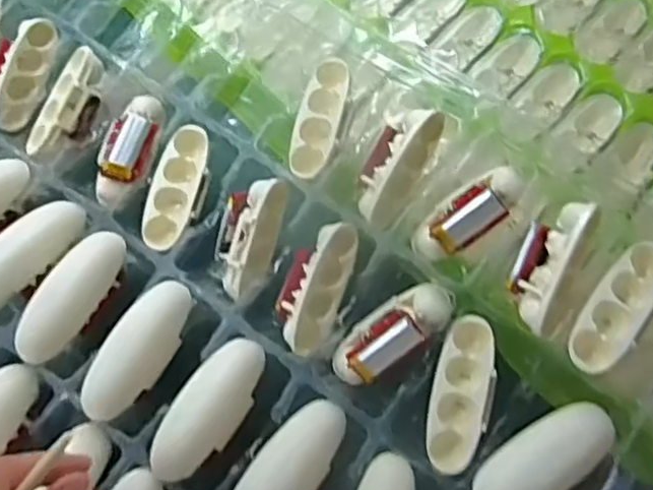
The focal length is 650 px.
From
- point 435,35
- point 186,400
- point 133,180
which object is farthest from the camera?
point 435,35

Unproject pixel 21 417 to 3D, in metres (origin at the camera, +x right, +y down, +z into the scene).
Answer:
(-0.141, 0.078, 0.333)

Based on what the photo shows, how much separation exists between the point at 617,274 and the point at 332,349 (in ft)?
0.449

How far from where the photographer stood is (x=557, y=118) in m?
0.373

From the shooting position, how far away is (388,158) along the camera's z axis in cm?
31.7

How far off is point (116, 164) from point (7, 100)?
0.290ft

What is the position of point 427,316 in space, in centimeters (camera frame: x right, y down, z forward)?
(4.9, 3.2, 31.3)

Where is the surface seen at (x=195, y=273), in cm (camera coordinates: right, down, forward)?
(-6.6, 1.3, 35.2)

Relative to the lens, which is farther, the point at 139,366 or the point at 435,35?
the point at 435,35

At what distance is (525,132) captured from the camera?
14.69 inches

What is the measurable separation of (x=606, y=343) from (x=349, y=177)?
0.466ft

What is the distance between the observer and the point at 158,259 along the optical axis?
33.6 cm

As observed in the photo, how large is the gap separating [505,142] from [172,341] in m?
0.212

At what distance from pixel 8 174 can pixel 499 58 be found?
0.291 metres

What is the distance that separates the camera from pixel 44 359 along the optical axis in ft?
1.082

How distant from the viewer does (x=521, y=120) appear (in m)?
0.376

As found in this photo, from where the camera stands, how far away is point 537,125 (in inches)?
14.65

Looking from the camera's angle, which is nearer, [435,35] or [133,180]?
[133,180]

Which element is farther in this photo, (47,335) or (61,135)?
(61,135)

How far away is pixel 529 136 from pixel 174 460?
251 mm

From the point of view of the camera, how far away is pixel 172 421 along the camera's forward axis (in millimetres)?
309

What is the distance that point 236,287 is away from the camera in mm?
335

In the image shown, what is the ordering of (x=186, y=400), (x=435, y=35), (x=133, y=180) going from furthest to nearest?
(x=435, y=35) → (x=133, y=180) → (x=186, y=400)
